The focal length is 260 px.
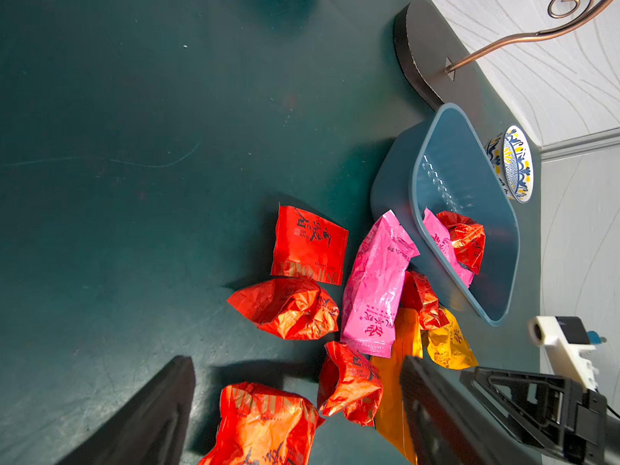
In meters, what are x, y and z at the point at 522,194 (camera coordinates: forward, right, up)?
(0.454, 0.361, 0.061)

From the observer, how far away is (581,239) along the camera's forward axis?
0.622 m

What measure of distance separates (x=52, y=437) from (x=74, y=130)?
16.6 cm

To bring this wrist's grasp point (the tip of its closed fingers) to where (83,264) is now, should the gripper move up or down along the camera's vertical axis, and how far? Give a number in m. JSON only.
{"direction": "up", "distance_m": 0.031}

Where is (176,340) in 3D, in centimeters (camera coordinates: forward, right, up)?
(17.9, -9.4, -7.0)

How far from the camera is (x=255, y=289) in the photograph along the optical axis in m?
0.199

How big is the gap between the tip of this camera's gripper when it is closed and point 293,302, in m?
0.082

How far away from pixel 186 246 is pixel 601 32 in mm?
715

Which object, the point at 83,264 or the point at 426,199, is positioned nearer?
the point at 83,264

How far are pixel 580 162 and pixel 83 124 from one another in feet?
3.128

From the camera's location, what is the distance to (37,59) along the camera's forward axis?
0.144 metres

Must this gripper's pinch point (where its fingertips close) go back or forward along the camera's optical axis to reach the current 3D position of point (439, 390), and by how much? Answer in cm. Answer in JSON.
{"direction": "back", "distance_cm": 2.0}

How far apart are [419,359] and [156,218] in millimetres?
174

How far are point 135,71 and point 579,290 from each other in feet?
2.854

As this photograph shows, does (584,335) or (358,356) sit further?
(584,335)

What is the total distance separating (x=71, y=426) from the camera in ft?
0.479

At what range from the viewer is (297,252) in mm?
214

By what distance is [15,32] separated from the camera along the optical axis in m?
0.138

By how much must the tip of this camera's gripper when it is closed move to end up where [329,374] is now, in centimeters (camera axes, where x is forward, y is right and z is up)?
(12.6, 2.0, -6.3)

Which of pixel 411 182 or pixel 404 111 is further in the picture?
pixel 404 111

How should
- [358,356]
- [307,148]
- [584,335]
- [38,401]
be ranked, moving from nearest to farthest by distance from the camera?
1. [38,401]
2. [358,356]
3. [307,148]
4. [584,335]

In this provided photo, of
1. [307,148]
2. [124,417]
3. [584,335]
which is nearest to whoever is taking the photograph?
[124,417]

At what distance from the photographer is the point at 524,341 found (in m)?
0.549

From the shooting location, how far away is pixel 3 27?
136 mm

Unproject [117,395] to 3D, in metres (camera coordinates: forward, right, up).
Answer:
(0.159, -0.121, -0.095)

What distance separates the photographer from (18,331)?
135 millimetres

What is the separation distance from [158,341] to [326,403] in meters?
0.136
